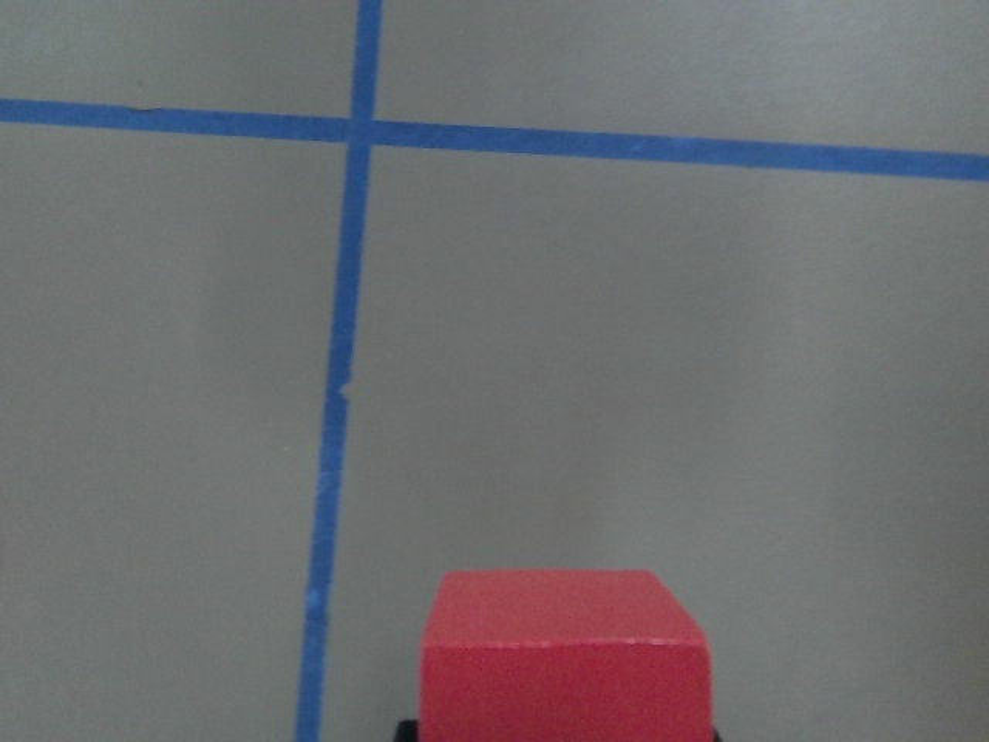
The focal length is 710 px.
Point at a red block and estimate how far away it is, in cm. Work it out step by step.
Position in the image: (536, 656)
Endpoints: (422, 656), (708, 656)
Size in the image = 708 - 422 = 286 px
Real size ≈ 5.1 cm
Distance = focal length · real size / size in the image = 710 · 5.1 / 286 = 12.7 cm
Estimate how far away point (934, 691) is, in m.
0.25
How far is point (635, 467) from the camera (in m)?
0.27
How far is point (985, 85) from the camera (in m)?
0.26
